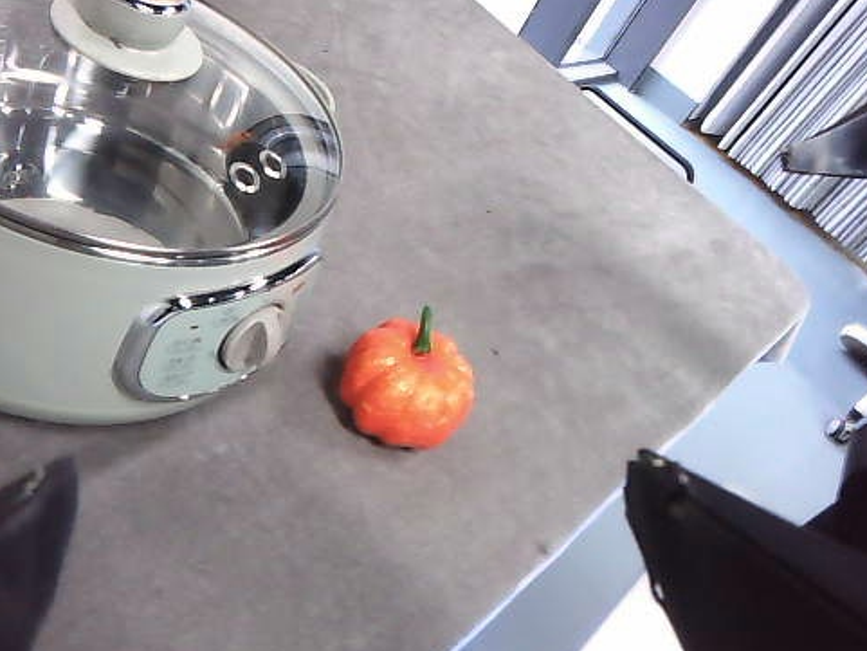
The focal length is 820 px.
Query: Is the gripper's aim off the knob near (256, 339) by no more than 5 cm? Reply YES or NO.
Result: NO
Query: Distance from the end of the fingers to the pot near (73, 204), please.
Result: 42.7 cm
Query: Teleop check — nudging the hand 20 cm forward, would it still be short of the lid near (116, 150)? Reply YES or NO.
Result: YES
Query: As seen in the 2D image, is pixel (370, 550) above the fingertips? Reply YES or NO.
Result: NO
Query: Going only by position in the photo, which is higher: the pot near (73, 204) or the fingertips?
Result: the pot near (73, 204)
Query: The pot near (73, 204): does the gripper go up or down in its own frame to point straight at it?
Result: down
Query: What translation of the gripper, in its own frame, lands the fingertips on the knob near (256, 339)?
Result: 4.8 cm left, then 7.9 cm down, then 25.3 cm forward
